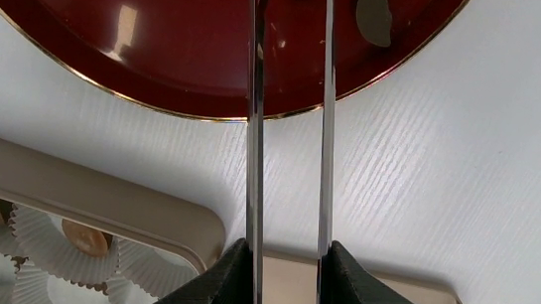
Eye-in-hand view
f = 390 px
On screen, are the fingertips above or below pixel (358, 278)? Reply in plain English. In the picture, the fingertips are above pixel (358, 278).
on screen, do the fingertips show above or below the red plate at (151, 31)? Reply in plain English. In the image, the fingertips are below the red plate at (151, 31).
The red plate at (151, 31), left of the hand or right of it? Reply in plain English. The red plate at (151, 31) is positioned to the gripper's left.
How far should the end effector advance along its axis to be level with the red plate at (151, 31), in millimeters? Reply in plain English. The along-axis distance from the fingertips to the red plate at (151, 31) works out to 132 millimeters.
